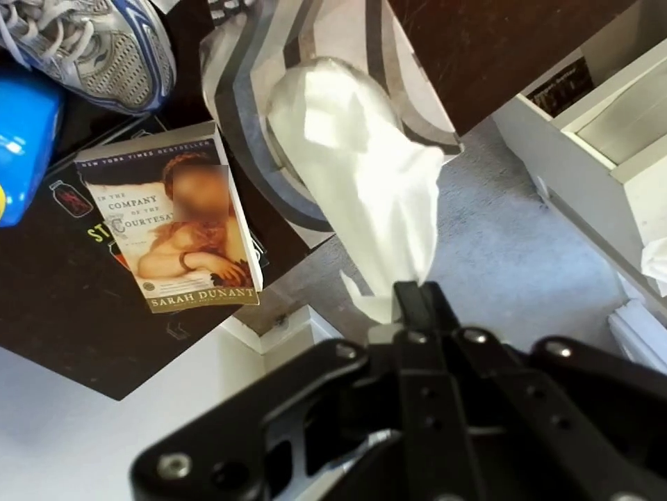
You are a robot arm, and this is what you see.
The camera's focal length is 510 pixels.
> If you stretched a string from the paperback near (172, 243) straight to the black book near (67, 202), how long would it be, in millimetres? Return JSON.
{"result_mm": 111}
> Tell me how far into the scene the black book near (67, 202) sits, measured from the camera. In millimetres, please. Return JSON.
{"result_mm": 516}
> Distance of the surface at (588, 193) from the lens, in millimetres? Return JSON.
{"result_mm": 1038}
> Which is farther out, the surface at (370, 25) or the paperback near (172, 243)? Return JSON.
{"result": "paperback near (172, 243)"}
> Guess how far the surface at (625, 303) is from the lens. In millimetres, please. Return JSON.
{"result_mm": 2137}
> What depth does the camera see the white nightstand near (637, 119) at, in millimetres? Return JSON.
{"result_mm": 914}
